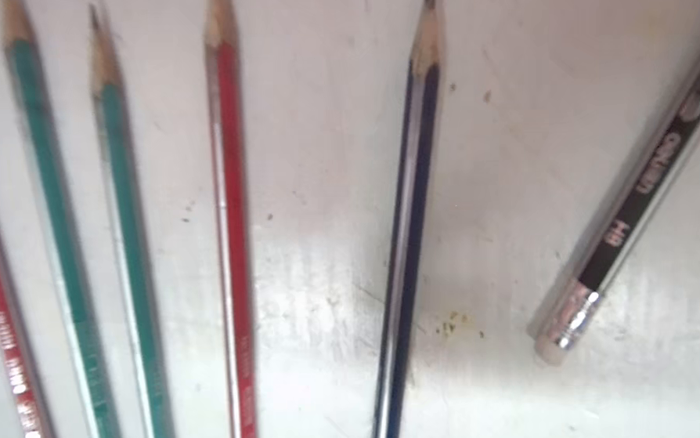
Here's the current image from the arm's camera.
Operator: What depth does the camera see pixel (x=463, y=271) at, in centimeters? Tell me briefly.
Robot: I'd say 12.9 cm.
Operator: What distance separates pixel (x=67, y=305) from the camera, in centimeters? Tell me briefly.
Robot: 15.1 cm, roughly.
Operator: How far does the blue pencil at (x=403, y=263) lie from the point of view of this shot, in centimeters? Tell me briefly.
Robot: Maybe 13.1 cm.
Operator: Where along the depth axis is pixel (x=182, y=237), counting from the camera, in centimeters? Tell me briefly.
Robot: It's roughly 14.3 cm from the lens.
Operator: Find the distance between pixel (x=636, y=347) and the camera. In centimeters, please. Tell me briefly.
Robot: About 12.5 cm.
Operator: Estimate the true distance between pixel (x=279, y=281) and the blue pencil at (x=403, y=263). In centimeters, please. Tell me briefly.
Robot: Approximately 3.3 cm.
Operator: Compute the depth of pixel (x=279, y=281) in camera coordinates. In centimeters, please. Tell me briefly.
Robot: Roughly 14.0 cm.
